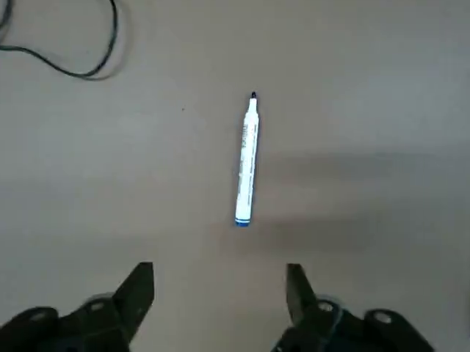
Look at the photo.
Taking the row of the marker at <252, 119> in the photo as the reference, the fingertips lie below it.
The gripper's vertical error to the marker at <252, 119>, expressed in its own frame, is 0.095 m up.
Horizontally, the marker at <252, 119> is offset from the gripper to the right.
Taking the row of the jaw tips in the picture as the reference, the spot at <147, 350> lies below it.
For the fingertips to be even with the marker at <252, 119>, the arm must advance 0.147 m.
